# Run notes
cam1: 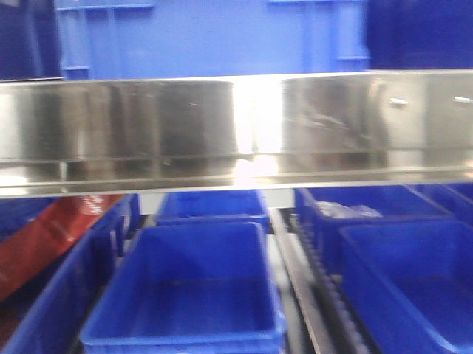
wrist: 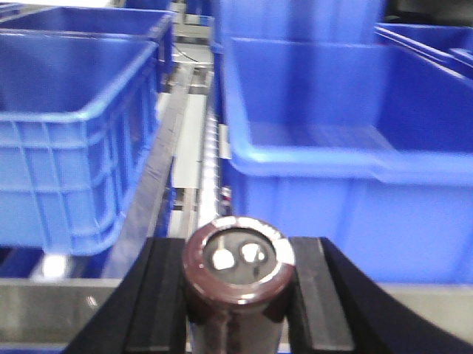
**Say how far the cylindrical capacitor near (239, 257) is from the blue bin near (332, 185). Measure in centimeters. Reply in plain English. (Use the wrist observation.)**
~24.5cm

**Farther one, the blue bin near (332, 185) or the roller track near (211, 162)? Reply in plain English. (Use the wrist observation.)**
The roller track is the farther one.

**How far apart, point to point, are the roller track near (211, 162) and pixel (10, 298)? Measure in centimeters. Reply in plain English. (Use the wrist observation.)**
Looks like 35.1cm.

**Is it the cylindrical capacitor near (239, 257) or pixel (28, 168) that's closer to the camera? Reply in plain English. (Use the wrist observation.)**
The cylindrical capacitor near (239, 257) is closer to the camera.

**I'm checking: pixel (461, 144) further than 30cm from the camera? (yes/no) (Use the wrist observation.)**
yes

